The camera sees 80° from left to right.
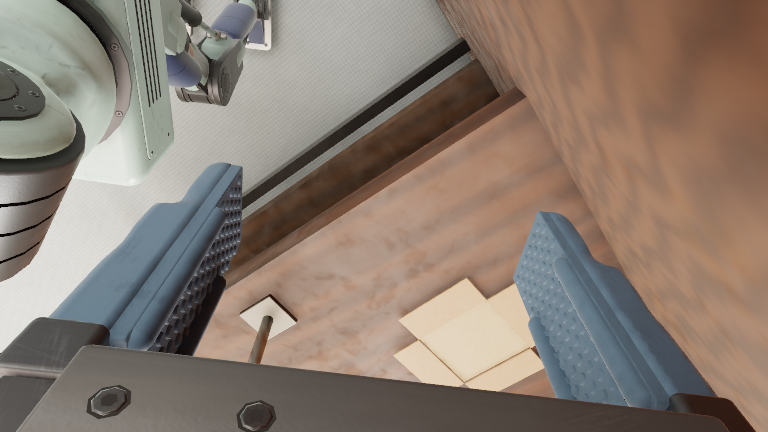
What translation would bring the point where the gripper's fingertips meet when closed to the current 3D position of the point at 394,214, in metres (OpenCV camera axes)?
(0.012, -0.005, 0.433)

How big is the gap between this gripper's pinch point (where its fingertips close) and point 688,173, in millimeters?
117

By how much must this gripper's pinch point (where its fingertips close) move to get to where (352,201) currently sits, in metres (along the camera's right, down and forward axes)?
(-0.042, -0.022, 0.448)

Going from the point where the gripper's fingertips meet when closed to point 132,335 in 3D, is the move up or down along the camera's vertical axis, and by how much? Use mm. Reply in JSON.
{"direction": "down", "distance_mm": 17}

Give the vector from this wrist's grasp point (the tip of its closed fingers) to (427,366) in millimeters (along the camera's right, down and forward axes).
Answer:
(66, 229, 557)

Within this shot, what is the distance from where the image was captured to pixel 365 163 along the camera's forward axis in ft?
3.294

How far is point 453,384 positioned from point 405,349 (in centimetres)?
10.9

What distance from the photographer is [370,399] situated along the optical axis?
6.3 cm

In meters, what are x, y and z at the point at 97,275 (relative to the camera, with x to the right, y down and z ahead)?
(-0.055, 0.011, 0.089)

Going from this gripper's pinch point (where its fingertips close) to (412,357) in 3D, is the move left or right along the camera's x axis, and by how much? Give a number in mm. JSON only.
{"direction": "right", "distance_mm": 42}

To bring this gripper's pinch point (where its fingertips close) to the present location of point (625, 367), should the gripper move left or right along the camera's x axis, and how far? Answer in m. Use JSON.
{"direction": "right", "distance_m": 0.048}

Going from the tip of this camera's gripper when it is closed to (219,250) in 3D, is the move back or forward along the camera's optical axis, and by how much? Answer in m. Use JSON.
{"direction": "back", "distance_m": 0.027}

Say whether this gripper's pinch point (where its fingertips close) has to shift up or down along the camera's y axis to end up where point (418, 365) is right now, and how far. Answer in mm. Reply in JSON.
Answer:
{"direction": "down", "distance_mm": 227}

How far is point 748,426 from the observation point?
81 mm

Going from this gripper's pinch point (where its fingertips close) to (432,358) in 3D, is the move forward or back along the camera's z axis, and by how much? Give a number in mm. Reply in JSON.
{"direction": "forward", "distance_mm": 548}

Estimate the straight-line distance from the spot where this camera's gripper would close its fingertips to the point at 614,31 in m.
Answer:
0.104

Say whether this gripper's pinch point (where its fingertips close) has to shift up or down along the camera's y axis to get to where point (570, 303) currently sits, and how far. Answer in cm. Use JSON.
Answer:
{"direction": "down", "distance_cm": 2.0}

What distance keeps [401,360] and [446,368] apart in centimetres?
7.2

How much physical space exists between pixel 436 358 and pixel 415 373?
0.147 ft

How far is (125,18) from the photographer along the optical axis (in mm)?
366
